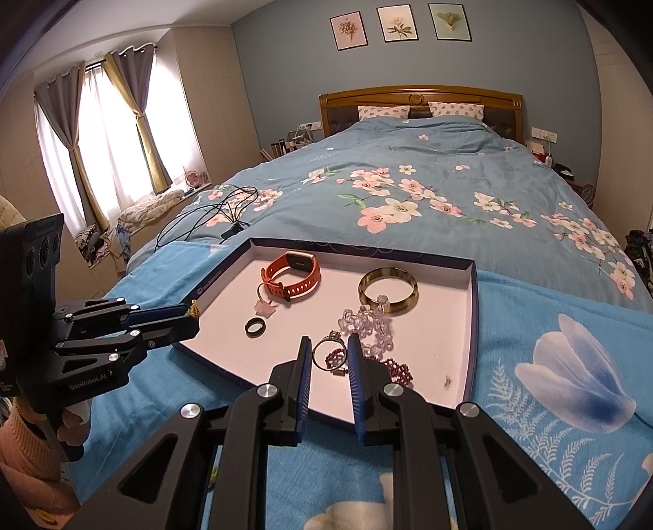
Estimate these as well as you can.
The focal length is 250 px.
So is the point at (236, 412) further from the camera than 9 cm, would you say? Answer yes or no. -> No.
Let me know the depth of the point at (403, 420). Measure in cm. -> 6.4
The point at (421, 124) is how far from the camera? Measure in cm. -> 144.1
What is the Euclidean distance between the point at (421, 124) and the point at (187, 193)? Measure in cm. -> 214.9
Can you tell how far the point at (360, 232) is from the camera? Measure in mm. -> 478
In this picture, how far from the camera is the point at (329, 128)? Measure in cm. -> 204.6
